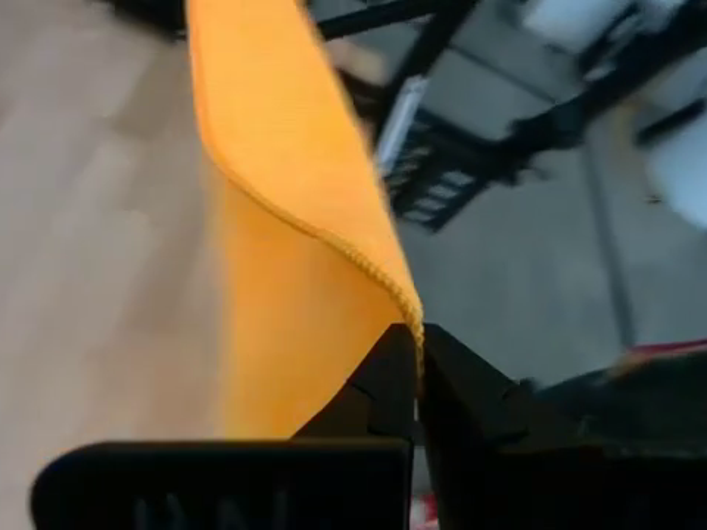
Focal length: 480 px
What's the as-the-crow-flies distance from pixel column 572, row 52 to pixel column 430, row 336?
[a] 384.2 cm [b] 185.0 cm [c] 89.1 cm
[a]
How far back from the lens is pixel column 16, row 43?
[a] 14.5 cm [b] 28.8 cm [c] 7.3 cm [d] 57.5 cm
[d]
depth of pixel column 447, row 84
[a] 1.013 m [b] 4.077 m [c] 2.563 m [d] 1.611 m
[c]
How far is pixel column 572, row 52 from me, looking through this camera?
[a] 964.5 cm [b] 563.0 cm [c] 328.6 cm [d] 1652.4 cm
[c]
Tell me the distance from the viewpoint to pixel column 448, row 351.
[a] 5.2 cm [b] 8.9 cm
[b]
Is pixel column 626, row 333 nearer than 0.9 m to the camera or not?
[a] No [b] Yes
[a]
